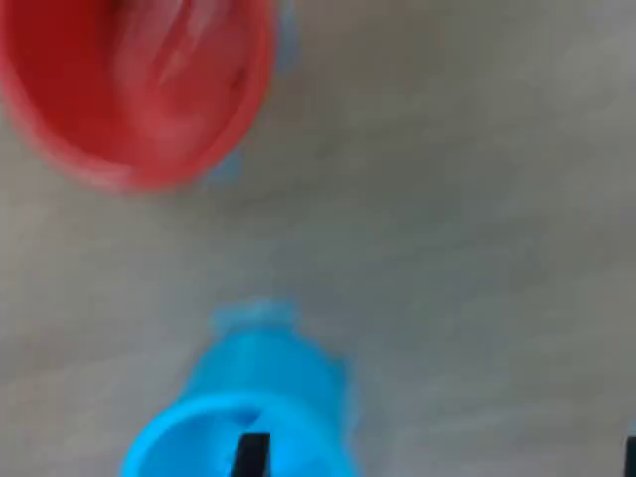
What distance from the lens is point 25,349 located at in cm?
32.3

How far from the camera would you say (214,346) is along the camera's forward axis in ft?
1.001

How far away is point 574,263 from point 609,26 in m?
0.108

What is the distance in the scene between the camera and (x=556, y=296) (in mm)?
301

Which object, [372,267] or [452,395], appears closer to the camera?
[372,267]

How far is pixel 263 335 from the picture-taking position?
0.296 metres

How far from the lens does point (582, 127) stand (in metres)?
0.274

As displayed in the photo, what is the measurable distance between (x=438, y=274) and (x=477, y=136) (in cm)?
6.9

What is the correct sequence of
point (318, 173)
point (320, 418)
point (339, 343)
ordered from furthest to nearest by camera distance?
point (339, 343), point (318, 173), point (320, 418)

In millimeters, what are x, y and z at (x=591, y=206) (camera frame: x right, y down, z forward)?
(128, -16, 286)

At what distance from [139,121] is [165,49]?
0.033 meters

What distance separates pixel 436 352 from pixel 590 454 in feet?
0.340

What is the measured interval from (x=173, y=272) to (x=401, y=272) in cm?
11.4

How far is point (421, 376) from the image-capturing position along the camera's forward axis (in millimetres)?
319

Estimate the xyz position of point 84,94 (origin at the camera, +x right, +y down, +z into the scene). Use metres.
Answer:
(-0.089, -0.056, 0.235)

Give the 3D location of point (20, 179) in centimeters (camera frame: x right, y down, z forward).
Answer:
(-14.2, -2.9, 29.3)

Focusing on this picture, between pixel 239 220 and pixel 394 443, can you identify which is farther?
pixel 394 443

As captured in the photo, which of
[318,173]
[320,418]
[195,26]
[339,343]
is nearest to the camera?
[320,418]

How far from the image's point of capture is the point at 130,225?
0.299 metres

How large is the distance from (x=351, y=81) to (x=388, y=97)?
0.059ft

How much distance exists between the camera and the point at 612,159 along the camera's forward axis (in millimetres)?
279

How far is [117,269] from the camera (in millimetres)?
307

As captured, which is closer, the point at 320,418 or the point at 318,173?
the point at 320,418
